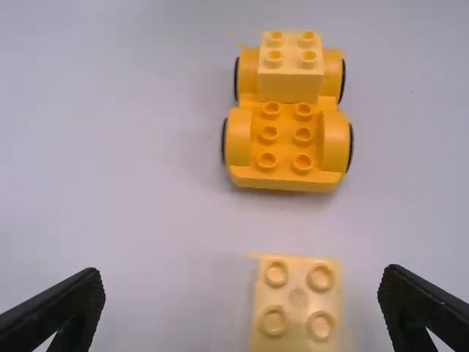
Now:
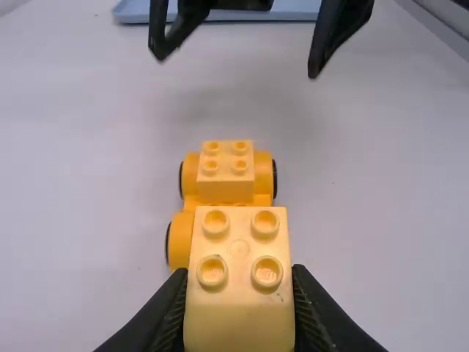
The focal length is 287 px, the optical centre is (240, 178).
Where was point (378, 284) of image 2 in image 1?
[453, 202]
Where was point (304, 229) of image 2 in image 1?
[370, 140]
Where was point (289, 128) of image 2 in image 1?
[359, 30]
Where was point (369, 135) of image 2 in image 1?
[460, 39]
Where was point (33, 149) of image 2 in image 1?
[77, 47]
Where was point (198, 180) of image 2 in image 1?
[259, 72]
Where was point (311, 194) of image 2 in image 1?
[381, 104]
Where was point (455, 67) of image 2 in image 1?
out of view
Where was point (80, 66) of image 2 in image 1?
out of view
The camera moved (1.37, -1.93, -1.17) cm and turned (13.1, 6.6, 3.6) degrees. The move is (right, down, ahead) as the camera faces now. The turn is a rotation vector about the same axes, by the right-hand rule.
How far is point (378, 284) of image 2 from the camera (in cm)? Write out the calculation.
Match in image 1: (453, 202)
Lens distortion: small
Corrected for the turn = (453, 202) rotated by (-13.1, -6.6, -3.6) degrees = (416, 254)
Disparity in x = 416 - 378 = 38 px
Pixels from centre = 416 - 240 = 176 px
Depth = (focal length · move right - pixels from centre · move ahead) / disparity = (287 · 1.37 - 176 · (-1.17)) / 38 = (393.19 - (-205.92)) / 38 = 599.11 / 38 = 15.8 cm
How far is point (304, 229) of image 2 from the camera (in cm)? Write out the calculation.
Match in image 1: (370, 140)
Lens distortion: small
Corrected for the turn = (370, 140) rotated by (-13.1, -6.6, -3.6) degrees = (331, 199)
Disparity in y = 199 - 229 = -30 px
Pixels from centre = 199 - 178 = 21 px
Depth = (focal length · move down - pixels from centre · move ahead) / disparity = (287 · (-1.93) - 21 · (-1.17)) / (-30) = (-553.91 - (-24.57)) / (-30) = -529.34 / (-30) = 17.6 cm
